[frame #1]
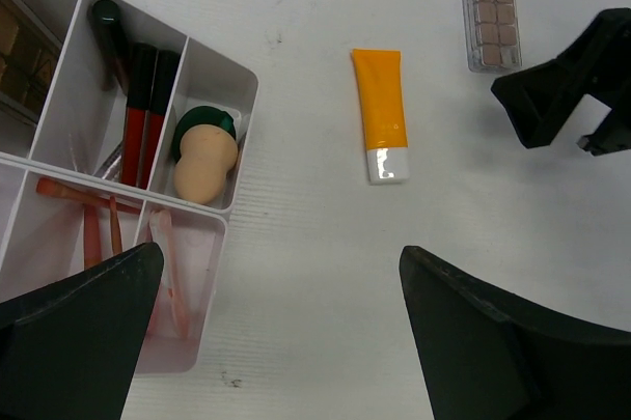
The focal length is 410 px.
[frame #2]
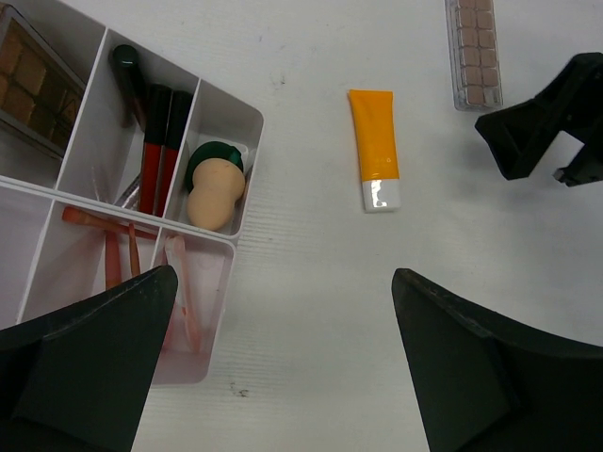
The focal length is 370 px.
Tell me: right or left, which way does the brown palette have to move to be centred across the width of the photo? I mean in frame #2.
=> right
